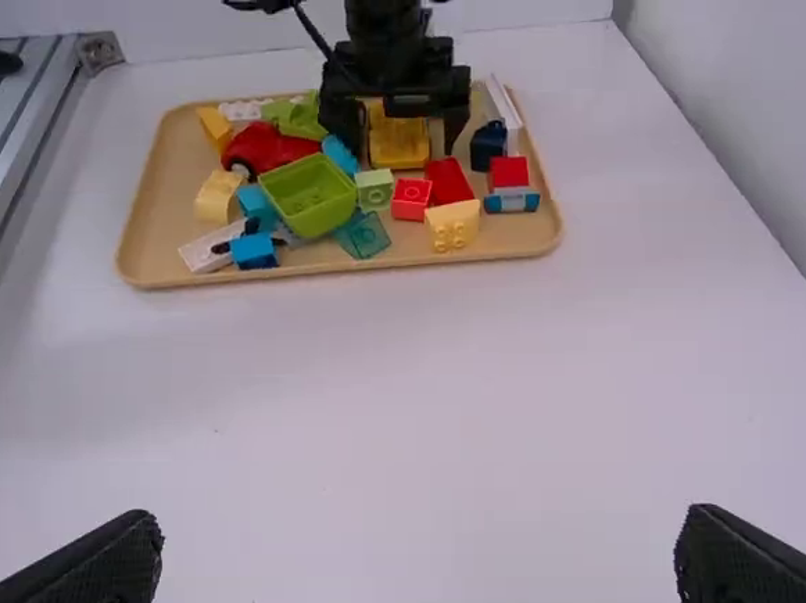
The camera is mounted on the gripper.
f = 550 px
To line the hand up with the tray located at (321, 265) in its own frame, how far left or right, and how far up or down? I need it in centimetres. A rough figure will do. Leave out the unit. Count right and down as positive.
-8, 7
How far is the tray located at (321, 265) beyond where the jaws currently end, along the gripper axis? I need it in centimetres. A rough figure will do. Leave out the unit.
35
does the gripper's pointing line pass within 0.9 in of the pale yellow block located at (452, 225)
No
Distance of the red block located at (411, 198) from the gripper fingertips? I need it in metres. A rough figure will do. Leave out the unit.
0.41
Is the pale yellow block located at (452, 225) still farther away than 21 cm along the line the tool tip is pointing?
Yes
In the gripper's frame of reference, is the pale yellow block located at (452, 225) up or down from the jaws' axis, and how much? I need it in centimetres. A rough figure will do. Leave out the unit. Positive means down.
4
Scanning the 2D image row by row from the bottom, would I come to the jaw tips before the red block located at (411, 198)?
Yes
